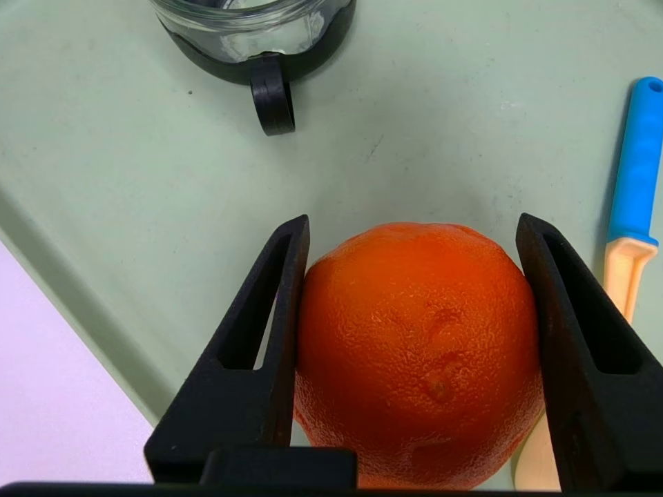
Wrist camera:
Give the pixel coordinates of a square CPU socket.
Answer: square CPU socket not visible
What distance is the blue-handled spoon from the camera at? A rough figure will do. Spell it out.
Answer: sixteen centimetres
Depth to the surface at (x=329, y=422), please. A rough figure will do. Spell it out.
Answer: ten centimetres
